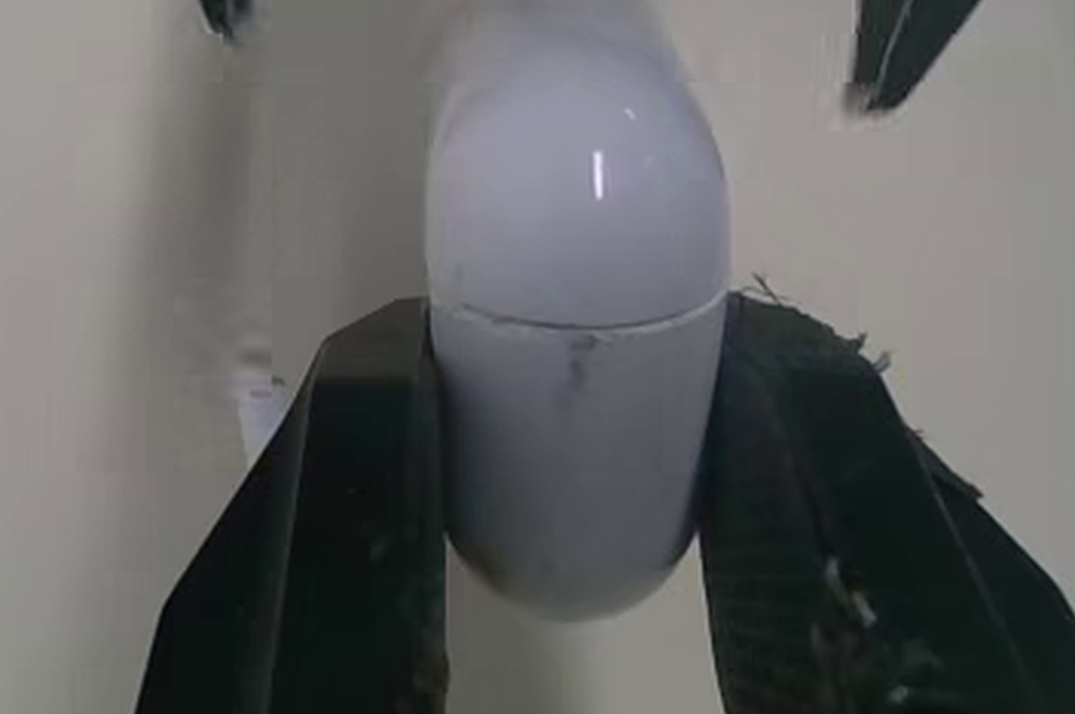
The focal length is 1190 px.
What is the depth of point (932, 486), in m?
0.068
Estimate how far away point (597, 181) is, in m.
0.074
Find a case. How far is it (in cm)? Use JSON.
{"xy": [572, 291], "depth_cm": 7.3}
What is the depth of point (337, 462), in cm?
6.9
